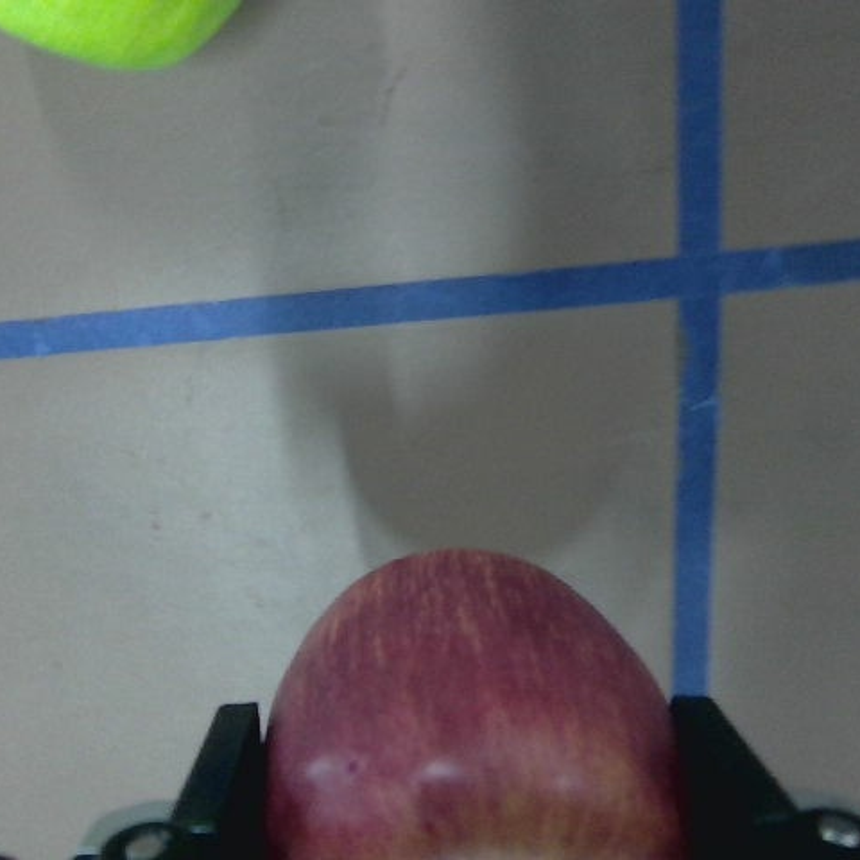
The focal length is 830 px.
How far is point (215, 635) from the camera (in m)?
0.227
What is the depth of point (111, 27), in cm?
16.6
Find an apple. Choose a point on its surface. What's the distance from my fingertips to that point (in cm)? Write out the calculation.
Where the fingertips would meet: pixel (461, 731), depth ≈ 16.0 cm
Apple: pixel (461, 715), depth ≈ 12.2 cm
Ahead = object depth - fingertip depth = 12.2 - 16.0 = -3.8 cm
Right of the fingertips ≈ -0.3 cm
Down from the fingertips ≈ -1.6 cm
Straight-line distance = √(ahead² + right² + down²) = √((-3.8)² + (-0.3)² + (-1.6)²) = 4.1 cm
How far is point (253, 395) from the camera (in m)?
0.207
